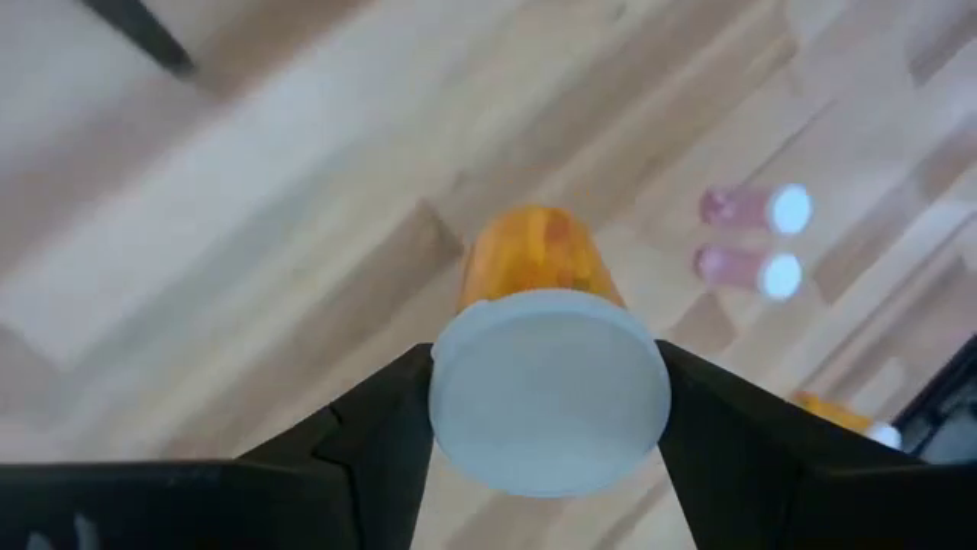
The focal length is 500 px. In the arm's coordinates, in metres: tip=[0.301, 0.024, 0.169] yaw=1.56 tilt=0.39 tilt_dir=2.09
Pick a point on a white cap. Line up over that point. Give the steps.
White cap: pixel (550, 388)
Spot straight below the gripper: (539, 366)
Offset right in the image: about -0.007 m, after correcting for the viewing angle (in raw pixels, the point is right of the landing spot)
Offset up in the image: about 0.002 m
Image right, in the arm's axes = (cos(yaw), sin(yaw)) = (cos(1.56), sin(1.56)) = (0.011, 1.000)
Image up, in the arm's axes = (-sin(yaw), cos(yaw)) = (-1.000, 0.011)
Move = offset right * image right + offset up * image up = -0.007 * (0.011, 1.000) + 0.002 * (-1.000, 0.011) = (-0.002, -0.007) m
Goal = tip + move = (0.301, 0.024) + (-0.002, -0.007) = (0.299, 0.017) m
Length of the move = sqrt((-0.002)^2 + (-0.007)^2) = 0.007 m
Lined up to begin with (within 0.02 m)? 0.007 < 0.02, so yes
